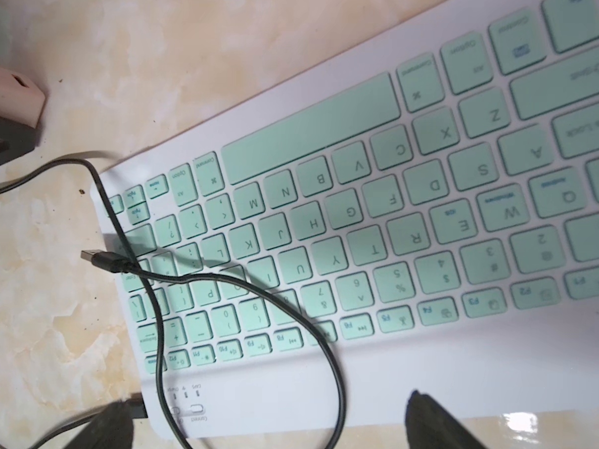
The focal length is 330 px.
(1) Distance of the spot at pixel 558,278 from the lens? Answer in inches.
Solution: 5.5 in
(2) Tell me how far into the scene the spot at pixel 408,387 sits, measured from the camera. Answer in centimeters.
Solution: 15.4 cm
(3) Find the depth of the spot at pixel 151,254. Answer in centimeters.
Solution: 18.5 cm
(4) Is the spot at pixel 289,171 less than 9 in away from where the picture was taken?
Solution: yep
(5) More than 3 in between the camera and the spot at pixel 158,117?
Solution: yep
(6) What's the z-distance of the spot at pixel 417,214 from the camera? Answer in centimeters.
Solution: 14.8 cm
